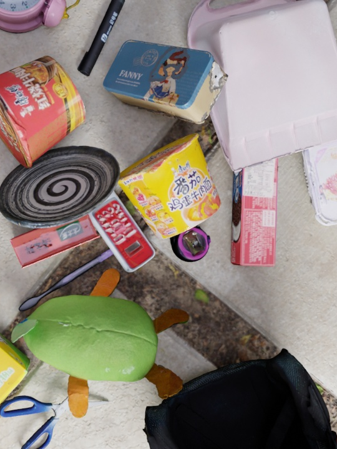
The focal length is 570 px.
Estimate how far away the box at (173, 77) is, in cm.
82.3
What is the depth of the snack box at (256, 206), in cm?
87.8
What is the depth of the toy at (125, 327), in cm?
82.1
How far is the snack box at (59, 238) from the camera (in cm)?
80.8
